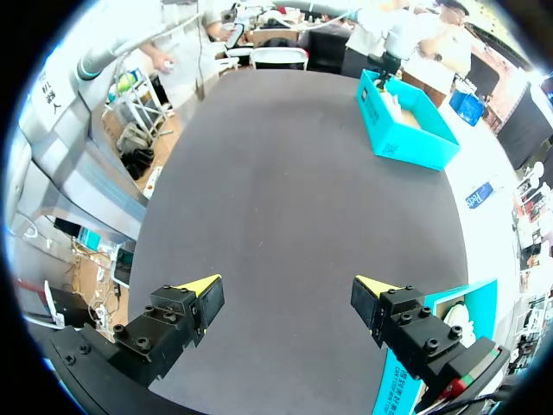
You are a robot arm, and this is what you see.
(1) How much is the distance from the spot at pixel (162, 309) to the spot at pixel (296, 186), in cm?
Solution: about 39.7 cm
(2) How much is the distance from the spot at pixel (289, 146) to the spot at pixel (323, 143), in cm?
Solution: about 10.3 cm
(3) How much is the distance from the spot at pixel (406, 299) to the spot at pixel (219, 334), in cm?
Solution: about 36.7 cm
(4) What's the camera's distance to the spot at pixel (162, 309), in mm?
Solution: about 61 mm
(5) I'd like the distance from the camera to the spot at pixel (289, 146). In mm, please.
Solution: about 488 mm
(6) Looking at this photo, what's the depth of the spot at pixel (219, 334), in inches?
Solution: about 11.5 in
